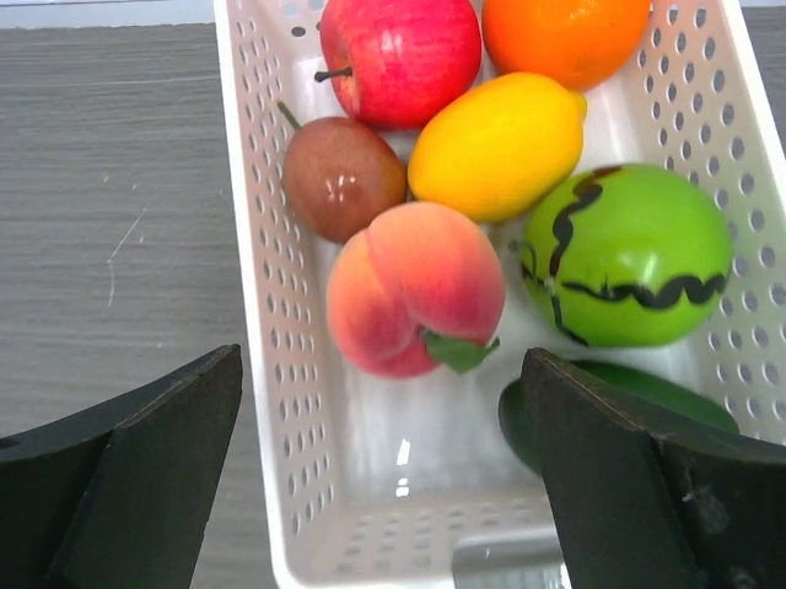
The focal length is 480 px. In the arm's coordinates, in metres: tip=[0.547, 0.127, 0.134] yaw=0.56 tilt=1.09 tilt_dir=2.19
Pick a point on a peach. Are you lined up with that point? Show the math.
Peach: at (415, 279)
Spot straight below the gripper: (398, 371)
Gap right in the picture ≈ 0.009 m
Gap up in the picture ≈ 0.035 m
Picture right, in the arm's axes = (cos(yaw), sin(yaw)) = (cos(0.56), sin(0.56)) = (0.847, 0.531)
Picture up, in the arm's axes = (-sin(yaw), cos(yaw)) = (-0.531, 0.847)
Move = gap right · picture right + gap up · picture up = 0.009 · (0.847, 0.531) + 0.035 · (-0.531, 0.847) = (-0.011, 0.034) m
New position = tip + move = (0.547, 0.127) + (-0.011, 0.034) = (0.536, 0.161) m
Length of the move = √((-0.011)² + 0.034²) = 0.036 m
Lined up (within 0.02 m)? 0.036 ≥ 0.02, so no
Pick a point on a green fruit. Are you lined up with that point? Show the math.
Green fruit: at (626, 252)
Spot straight below the gripper: (398, 371)
Gap right in the picture ≈ 0.090 m
Gap up in the picture ≈ 0.042 m
Picture right, in the arm's axes = (cos(yaw), sin(yaw)) = (cos(0.56), sin(0.56)) = (0.847, 0.531)
Picture up, in the arm's axes = (-sin(yaw), cos(yaw)) = (-0.531, 0.847)
Move = gap right · picture right + gap up · picture up = 0.090 · (0.847, 0.531) + 0.042 · (-0.531, 0.847) = (0.054, 0.083) m
New position = tip + move = (0.547, 0.127) + (0.054, 0.083) = (0.601, 0.210) m
Length of the move = √(0.054² + 0.083²) = 0.099 m
Lined up (within 0.02 m)? 0.099 ≥ 0.02, so no
